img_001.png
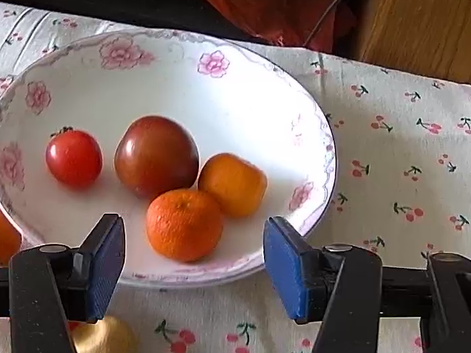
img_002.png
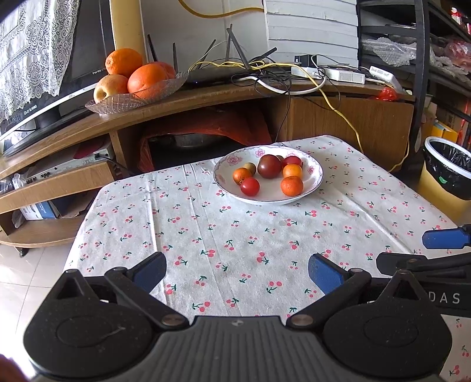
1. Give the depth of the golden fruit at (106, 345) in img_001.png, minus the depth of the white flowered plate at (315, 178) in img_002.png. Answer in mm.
-160 millimetres
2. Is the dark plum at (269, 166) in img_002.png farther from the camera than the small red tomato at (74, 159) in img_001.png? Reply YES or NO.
YES
